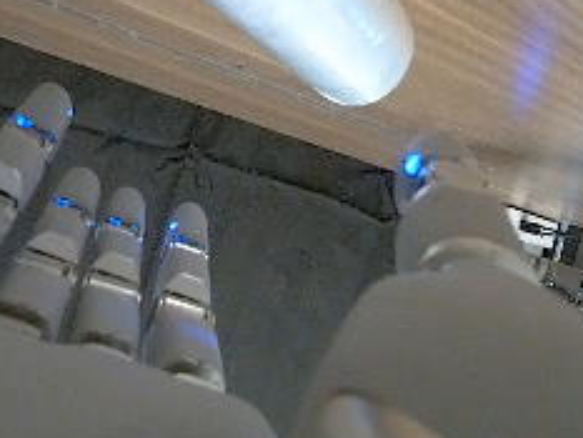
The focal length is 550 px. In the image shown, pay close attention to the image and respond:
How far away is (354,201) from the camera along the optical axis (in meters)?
1.005

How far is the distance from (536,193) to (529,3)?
593 mm

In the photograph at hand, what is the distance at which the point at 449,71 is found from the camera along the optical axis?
33.5 cm

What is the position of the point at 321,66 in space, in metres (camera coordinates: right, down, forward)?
(0.009, -0.051, 0.203)

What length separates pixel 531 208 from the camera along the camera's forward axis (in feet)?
3.207

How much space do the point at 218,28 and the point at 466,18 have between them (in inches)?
6.34

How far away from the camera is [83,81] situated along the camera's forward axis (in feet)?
2.391

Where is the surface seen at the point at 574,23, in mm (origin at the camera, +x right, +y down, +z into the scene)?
(107, -71, 235)

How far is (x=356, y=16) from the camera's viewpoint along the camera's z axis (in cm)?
18.4

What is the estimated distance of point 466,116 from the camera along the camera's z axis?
0.429 metres

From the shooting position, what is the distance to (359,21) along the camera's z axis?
18.7cm

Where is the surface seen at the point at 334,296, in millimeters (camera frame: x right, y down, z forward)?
(70, 131, 1041)

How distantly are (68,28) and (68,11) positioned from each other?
67mm

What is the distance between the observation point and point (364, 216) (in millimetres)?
1023

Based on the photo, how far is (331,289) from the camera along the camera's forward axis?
1.032 metres
